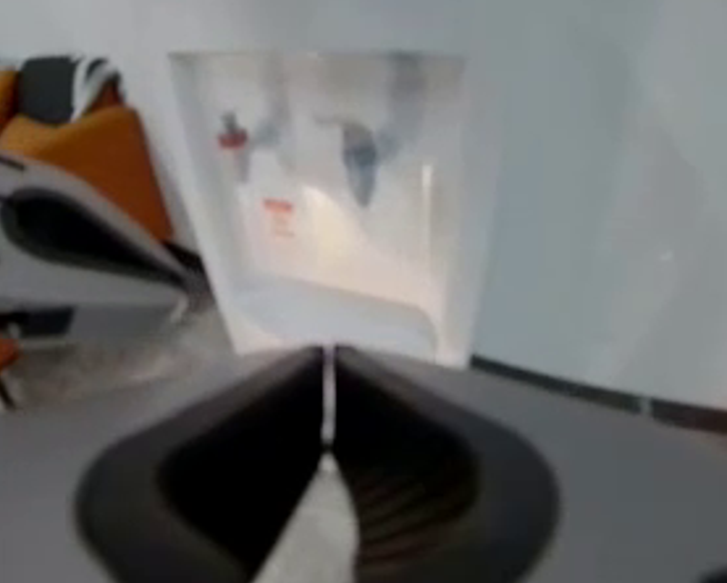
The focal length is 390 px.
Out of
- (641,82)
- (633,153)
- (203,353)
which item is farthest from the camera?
(203,353)

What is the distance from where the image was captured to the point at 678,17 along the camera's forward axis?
1.001 feet

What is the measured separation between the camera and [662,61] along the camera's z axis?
0.347 m

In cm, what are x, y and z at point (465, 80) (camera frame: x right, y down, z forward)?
(6.4, -12.1, 20.8)

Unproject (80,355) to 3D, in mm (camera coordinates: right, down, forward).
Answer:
(-724, 212, 927)

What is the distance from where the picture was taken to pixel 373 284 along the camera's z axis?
0.401 metres

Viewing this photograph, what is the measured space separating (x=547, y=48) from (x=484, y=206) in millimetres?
289

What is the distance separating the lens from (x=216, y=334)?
1.001 m

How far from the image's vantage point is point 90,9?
0.624m

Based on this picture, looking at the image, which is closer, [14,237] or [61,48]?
[14,237]

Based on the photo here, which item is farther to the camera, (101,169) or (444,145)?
(101,169)

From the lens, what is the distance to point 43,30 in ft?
2.437

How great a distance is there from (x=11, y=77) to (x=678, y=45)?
157.5 cm

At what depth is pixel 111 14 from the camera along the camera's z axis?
2.001 ft

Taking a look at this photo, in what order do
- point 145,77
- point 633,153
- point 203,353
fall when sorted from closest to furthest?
point 633,153 < point 145,77 < point 203,353

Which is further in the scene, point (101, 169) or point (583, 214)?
point (101, 169)

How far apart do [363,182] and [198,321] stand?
88.8 cm

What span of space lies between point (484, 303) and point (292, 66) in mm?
562

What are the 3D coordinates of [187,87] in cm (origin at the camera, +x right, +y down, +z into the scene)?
(-15.5, -17.0, 29.0)

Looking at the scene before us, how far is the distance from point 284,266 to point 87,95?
73.0cm

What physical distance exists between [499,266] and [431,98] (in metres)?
0.451

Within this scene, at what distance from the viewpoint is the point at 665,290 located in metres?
0.559

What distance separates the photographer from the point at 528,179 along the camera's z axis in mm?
523
